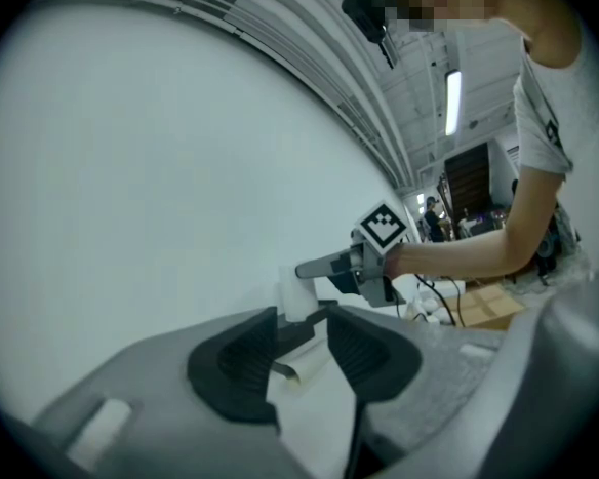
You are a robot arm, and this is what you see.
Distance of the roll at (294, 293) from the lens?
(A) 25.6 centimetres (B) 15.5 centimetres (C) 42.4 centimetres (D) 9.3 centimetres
A
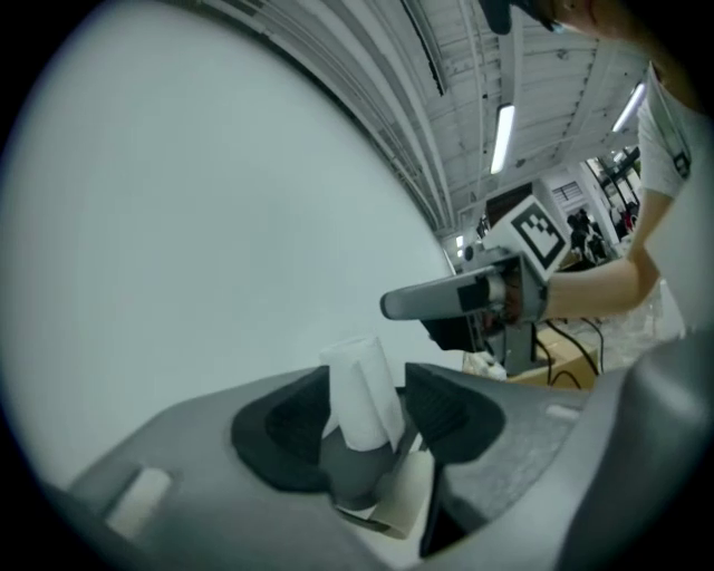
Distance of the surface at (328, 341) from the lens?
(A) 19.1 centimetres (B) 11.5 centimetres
A
